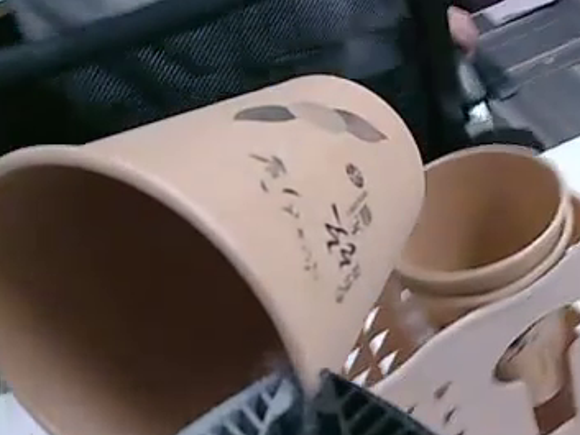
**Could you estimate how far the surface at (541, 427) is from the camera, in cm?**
32.1 cm

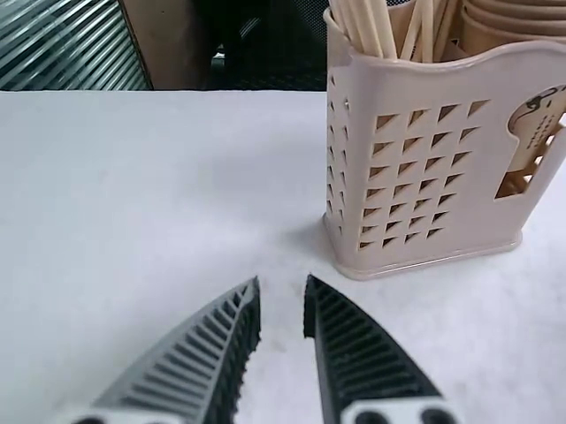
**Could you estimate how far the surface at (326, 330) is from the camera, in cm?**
10.8 cm

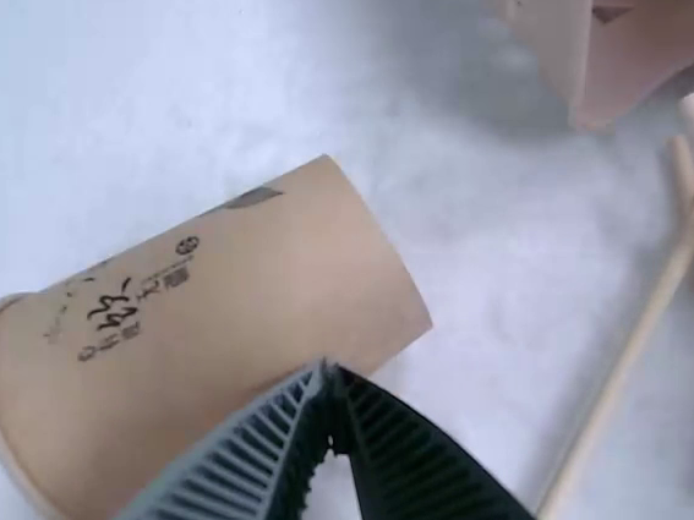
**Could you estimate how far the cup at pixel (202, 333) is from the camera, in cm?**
11.9 cm

